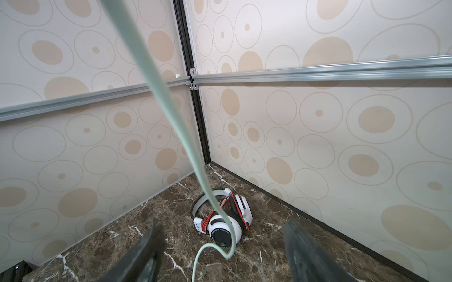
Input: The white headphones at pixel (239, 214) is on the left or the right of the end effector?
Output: right
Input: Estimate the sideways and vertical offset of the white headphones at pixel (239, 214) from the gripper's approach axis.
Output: right by 1.7 inches, down by 11.8 inches
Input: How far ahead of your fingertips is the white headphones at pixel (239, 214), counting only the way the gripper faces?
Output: 9.9 inches
